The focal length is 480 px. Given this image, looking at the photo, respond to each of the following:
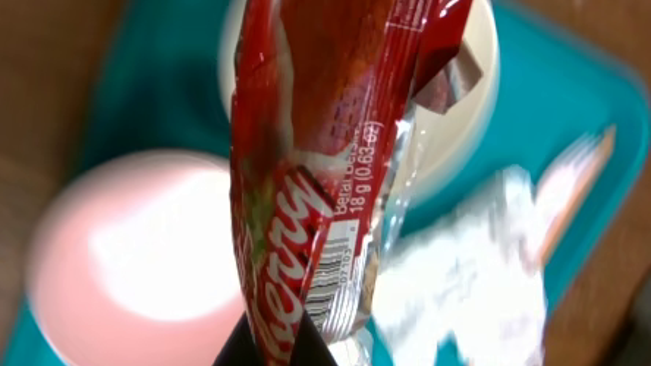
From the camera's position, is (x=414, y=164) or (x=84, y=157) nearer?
(x=84, y=157)

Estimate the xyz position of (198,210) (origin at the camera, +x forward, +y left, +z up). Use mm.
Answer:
(229, 62, -13)

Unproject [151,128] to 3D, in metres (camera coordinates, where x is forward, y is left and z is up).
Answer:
(0.221, 0.083, 0.026)

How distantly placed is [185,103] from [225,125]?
2.2 centimetres

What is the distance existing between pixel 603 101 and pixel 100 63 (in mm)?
277

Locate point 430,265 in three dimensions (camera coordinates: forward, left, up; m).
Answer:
(0.279, -0.058, -0.046)

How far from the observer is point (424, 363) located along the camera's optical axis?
31.9 cm

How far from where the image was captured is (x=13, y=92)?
0.653ft

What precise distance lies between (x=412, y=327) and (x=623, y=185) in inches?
6.00

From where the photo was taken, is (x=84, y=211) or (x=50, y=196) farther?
(x=50, y=196)

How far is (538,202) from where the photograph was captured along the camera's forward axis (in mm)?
296

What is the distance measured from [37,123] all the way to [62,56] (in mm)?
34

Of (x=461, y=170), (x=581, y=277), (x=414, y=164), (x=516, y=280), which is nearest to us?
(x=414, y=164)

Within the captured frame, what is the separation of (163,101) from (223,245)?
7.8 centimetres

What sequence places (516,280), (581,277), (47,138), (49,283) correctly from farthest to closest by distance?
(581,277)
(516,280)
(47,138)
(49,283)

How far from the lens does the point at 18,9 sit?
187 mm

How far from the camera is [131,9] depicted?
0.199 m

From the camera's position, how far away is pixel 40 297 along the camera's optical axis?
0.191m

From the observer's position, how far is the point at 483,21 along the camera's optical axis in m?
0.212

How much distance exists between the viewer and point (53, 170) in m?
0.217

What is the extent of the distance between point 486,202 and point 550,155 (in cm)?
4.9

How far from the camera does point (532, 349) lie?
1.118ft

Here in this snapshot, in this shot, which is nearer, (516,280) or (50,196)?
(50,196)
